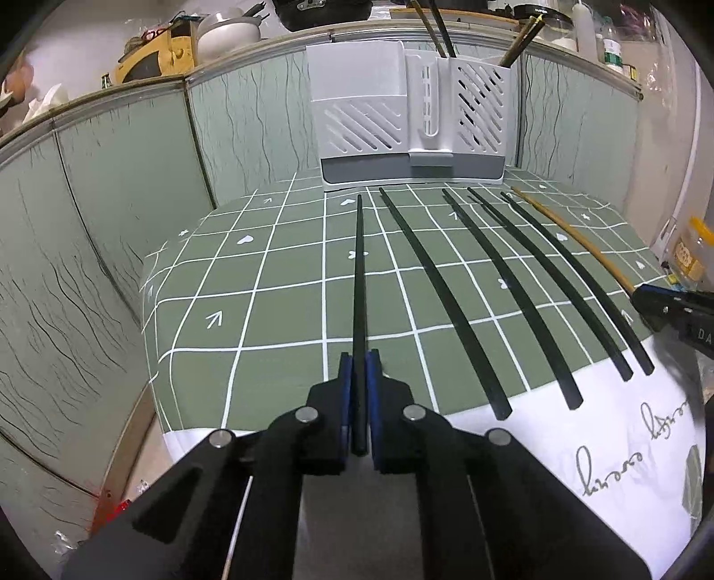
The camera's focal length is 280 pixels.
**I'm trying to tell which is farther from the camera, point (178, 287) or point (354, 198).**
point (354, 198)

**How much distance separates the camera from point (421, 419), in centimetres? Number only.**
7.1

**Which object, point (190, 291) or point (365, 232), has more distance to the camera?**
point (365, 232)

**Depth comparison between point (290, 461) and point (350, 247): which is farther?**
point (350, 247)

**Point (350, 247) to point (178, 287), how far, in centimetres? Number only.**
14.3

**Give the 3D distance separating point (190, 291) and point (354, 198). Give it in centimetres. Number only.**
18.6

